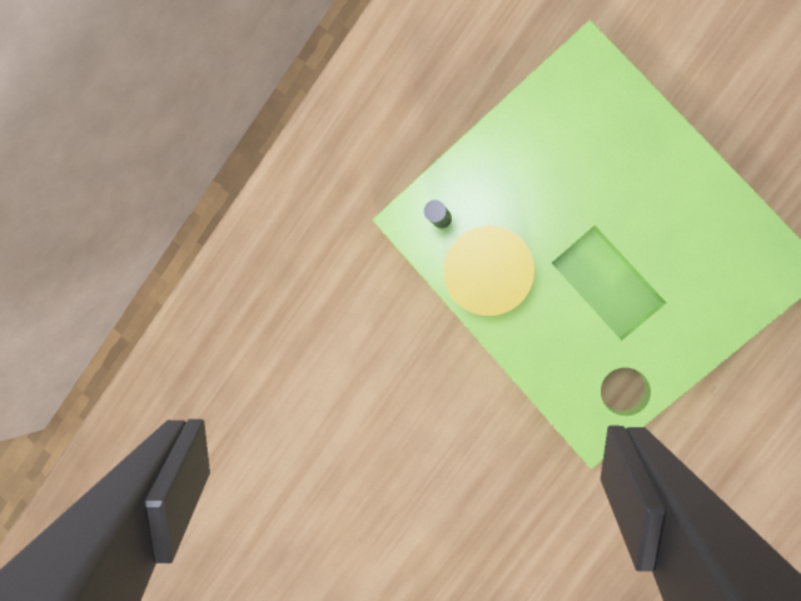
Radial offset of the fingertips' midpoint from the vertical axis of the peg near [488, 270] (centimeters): 3.5
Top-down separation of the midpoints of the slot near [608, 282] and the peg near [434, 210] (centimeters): 9.0
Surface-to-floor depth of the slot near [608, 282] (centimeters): 1.5
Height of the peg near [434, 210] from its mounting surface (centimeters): 3.2
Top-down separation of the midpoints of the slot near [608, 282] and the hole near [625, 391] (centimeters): 5.5
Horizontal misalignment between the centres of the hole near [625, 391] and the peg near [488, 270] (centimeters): 9.0
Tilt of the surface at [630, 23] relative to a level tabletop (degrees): 0
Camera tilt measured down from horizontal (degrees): 81
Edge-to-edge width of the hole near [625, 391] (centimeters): 2.4
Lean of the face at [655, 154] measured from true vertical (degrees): 90
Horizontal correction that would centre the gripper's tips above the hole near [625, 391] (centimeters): 7.3
